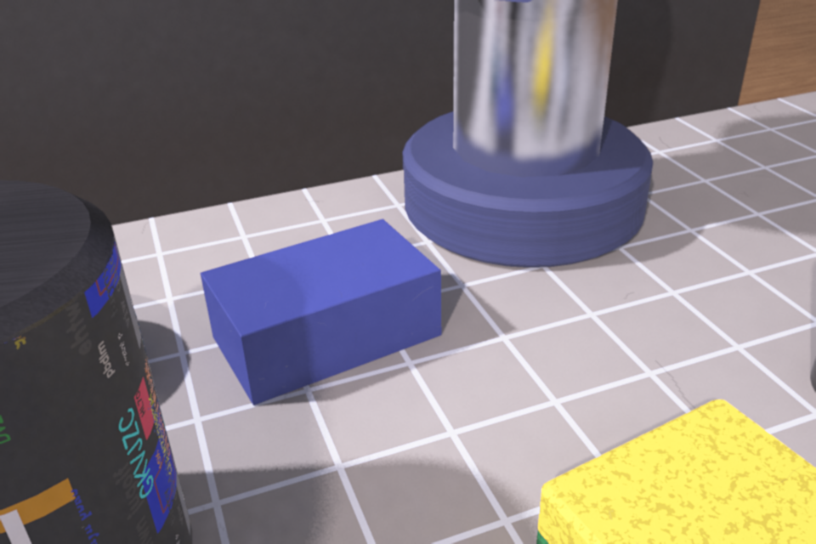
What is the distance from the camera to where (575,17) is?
0.318 metres

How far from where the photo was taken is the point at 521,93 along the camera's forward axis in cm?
33.4

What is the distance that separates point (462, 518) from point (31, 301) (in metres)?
0.144

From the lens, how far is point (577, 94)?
0.338 meters

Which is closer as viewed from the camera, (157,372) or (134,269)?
(157,372)

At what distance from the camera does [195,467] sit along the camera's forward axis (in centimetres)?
26.0

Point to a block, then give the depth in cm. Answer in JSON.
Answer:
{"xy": [321, 308], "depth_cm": 27.9}

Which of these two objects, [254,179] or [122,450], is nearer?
[122,450]

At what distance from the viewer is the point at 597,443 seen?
0.265 meters

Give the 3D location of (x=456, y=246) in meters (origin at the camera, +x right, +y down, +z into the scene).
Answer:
(0.022, -0.012, 0.360)

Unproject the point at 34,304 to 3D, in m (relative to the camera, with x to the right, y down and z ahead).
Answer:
(-0.072, 0.006, 0.152)

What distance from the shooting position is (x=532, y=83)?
331 millimetres

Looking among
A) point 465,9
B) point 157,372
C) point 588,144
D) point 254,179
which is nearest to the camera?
point 157,372

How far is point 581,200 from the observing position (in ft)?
1.111

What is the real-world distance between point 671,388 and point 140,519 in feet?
0.617

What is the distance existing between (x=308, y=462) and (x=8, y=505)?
11.1cm

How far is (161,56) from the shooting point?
46.5cm

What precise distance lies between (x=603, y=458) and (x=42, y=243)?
0.157m
